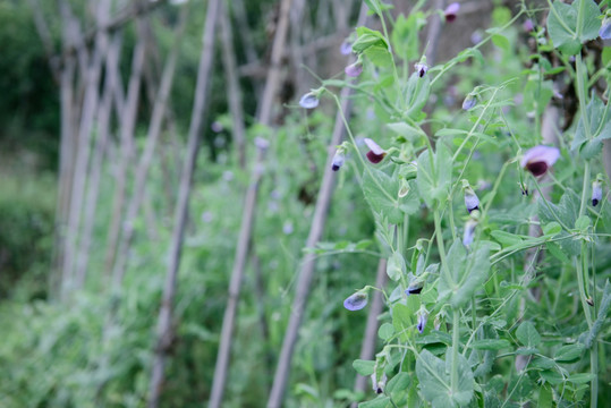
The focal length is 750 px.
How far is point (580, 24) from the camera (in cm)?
78.7
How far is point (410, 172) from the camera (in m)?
0.773
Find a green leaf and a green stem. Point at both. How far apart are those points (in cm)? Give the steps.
Green leaf: at (464, 273), depth ≈ 71.5 cm
Green stem: at (455, 349), depth ≈ 69.7 cm
Offset across the image ≈ 7.0 cm
Depth offset = 71.5 - 69.7 = 1.8 cm
Distance = sqrt(offset across the image^2 + depth offset^2) = sqrt(7.0^2 + 1.8^2) = 7.2 cm
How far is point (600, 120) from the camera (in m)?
0.813
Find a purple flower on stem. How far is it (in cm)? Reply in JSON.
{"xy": [540, 159], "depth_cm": 67.0}
